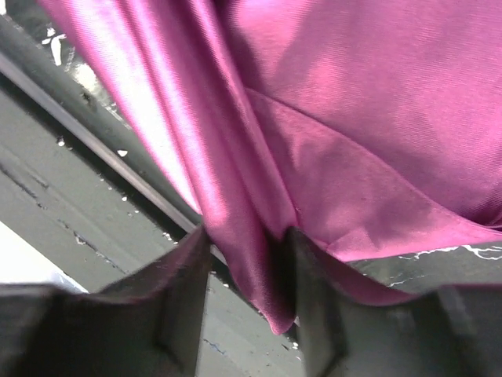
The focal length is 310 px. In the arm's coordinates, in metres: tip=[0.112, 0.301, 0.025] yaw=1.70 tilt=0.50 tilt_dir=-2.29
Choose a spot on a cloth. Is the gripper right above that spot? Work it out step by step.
Cloth: pixel (337, 119)
Going straight down, the gripper lands at: (250, 231)
Offset right in the image ≈ 0.033 m
Offset up in the image ≈ 0.053 m
Image right, in the arm's axes = (cos(yaw), sin(yaw)) = (cos(1.70), sin(1.70)) = (-0.129, 0.992)
Image up, in the arm's axes = (-sin(yaw), cos(yaw)) = (-0.992, -0.129)
Move = offset right · image right + offset up · image up = 0.033 · (-0.129, 0.992) + 0.053 · (-0.992, -0.129) = (-0.057, 0.026) m
Goal = tip + move = (0.112, 0.301) + (-0.057, 0.026) = (0.055, 0.327) m
Distance to move = √((-0.057)² + 0.026²) = 0.063 m
Lined up (within 0.02 m)? 0.063 ≥ 0.02, so no
